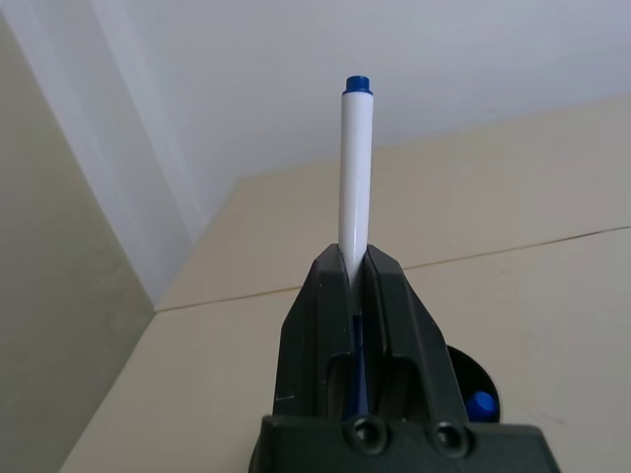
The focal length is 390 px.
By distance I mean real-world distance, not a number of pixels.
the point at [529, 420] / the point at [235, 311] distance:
35.8 centimetres
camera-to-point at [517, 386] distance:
29.1 centimetres
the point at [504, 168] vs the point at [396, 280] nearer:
The point at [396, 280]
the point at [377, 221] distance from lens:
58.9 centimetres
